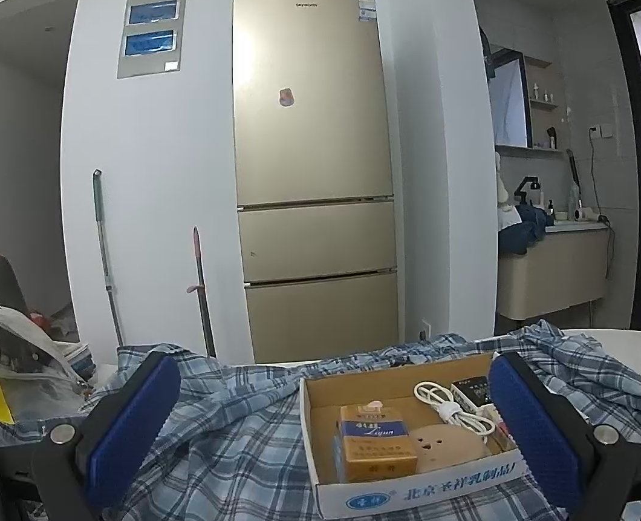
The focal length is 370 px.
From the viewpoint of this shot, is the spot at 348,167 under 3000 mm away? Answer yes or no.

yes

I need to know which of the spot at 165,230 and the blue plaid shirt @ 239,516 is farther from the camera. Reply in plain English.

In terms of distance to the camera, between the spot at 165,230 and the blue plaid shirt @ 239,516 the larger belongs to the spot at 165,230.

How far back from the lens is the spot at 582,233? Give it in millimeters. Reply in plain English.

Seen from the camera, the spot at 582,233 lies at a depth of 1459 mm.

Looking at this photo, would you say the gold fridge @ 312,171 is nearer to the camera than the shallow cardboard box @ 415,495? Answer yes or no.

no

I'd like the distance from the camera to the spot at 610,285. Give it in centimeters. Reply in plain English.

The spot at 610,285 lies at roughly 170 cm from the camera.

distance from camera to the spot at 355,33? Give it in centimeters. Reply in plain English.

Relative to the camera, the spot at 355,33 sits at a depth of 113 cm.

